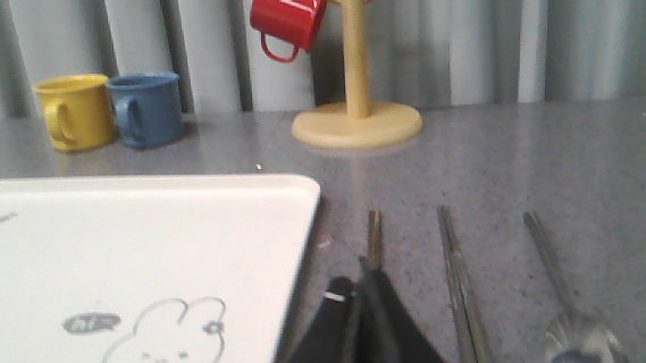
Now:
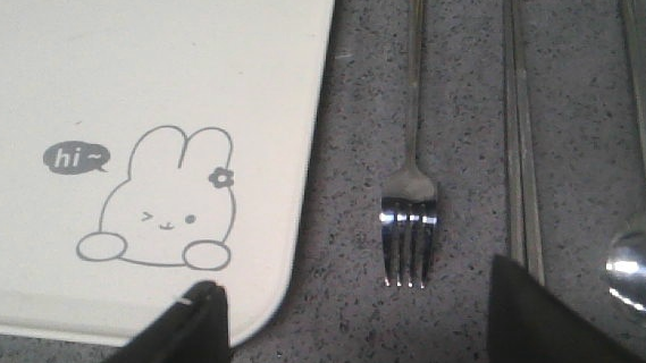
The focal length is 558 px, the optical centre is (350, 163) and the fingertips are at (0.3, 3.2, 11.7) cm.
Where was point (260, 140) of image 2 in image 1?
[249, 303]
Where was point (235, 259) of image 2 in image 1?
out of view
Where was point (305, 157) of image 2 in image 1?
[285, 311]
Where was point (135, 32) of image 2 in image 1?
[154, 250]
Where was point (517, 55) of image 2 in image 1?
[452, 246]
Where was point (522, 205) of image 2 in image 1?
[469, 329]
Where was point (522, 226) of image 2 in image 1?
[471, 343]
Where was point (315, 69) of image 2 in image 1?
[295, 262]
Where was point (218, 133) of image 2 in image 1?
[213, 300]
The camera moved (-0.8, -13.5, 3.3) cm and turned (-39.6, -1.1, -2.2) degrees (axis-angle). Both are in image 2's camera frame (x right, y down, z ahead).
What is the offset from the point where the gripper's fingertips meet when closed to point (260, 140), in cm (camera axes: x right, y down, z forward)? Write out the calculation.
Same point in image 1: (249, 303)
Lens distortion: small
With the camera's turn undone = (249, 303) rotated by (39.6, 1.1, 2.2) degrees = (256, -107)
Disparity in y = -107 - 140 = -247 px
Pixels from centre = -107 - 163 = -270 px
Depth = (focal length × move down - pixels from centre × move ahead) / disparity = (558 × (-13.5) - (-270) × 3.3) / (-247) = (-7533 - (-891)) / (-247) = -6642 / (-247) = 26.9 cm
Right of the camera = (x - centre x) × depth / focal length = (260 - 350) × 26.9 / 558 = -4.3 cm
Down from the camera = (y - centre y) × depth / focal length = (140 - 163) × 26.9 / 558 = -1.1 cm
From the fingertips = (right, down, depth) - fingertips = (-4.3, -1.1, 26.9) - (0.3, 3.2, 11.7) = (-4.6, -4.3, 15.2) cm
Would closing now pinch that exact spot? no
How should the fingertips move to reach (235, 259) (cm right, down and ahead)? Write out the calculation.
Same point in image 1: out of view, so can't triangulate
Depth by eye ≈ 24.0 cm
Right of the camera = (x - centre x) × depth / focal length = (235 - 350) × 24.0 / 558 = -4.9 cm
Down from the camera = (y - centre y) × depth / focal length = (259 - 163) × 24.0 / 558 = 4.1 cm
From the fingertips = (right, down, depth) - fingertips = (-4.9, 4.1, 24.0) - (0.3, 3.2, 11.7) = (-5.2, 0.9, 12.3) cm
Would closing now pinch that exact spot? no
